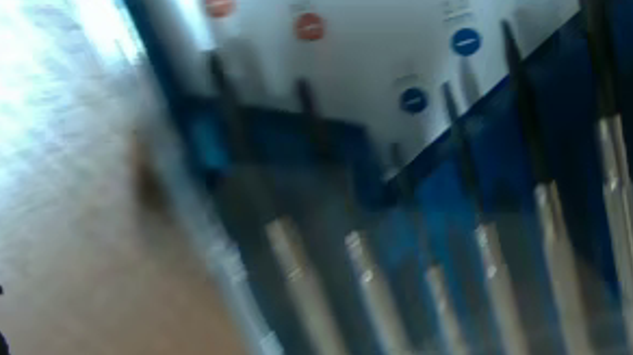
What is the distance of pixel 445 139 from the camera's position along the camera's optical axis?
0.364ft

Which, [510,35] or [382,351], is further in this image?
[382,351]

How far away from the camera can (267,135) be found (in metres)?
0.112

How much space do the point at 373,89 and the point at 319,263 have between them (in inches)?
1.34

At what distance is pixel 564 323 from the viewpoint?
128 mm

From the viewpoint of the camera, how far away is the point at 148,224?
0.401 feet

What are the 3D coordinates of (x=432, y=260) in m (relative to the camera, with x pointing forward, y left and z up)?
(0.123, -0.020, -0.014)

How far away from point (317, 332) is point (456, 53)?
0.059m

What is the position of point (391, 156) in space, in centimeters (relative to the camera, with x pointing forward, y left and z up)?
(11.3, -1.2, 0.3)

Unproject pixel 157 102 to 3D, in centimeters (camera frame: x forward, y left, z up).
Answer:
(11.0, 2.5, 1.2)

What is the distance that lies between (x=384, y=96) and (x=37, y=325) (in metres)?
0.079

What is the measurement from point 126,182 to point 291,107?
1.23 inches

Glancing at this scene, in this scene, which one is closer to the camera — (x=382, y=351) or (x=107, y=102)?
(x=107, y=102)

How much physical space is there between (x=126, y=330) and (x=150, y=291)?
11 mm

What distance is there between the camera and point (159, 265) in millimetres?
127

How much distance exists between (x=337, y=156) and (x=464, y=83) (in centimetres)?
2.3

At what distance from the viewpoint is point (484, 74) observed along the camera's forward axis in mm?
105

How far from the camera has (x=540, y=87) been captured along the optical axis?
10.5 cm

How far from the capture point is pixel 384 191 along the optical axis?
116 mm

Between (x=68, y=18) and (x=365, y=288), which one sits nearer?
(x=68, y=18)

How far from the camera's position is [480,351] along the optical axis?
0.435ft
